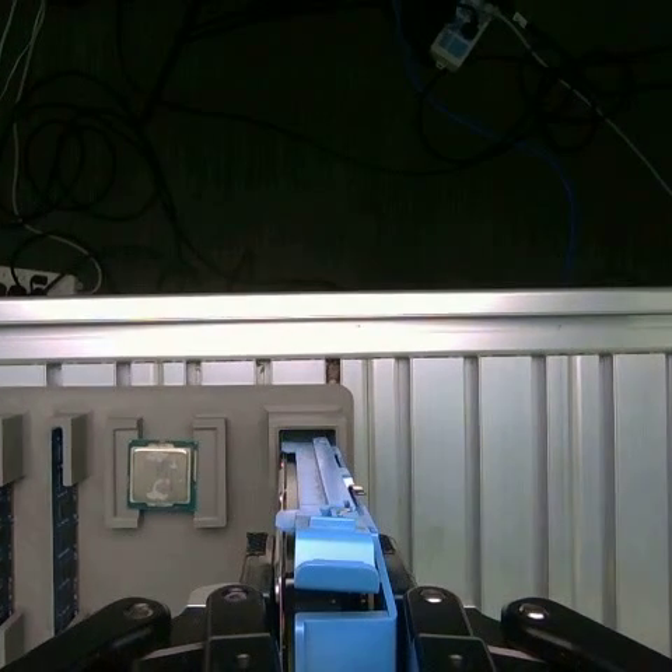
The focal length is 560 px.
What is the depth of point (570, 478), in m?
0.322
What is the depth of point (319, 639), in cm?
10.9
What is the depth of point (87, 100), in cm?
115.9
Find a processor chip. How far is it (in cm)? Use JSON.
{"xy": [161, 465], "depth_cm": 29.6}
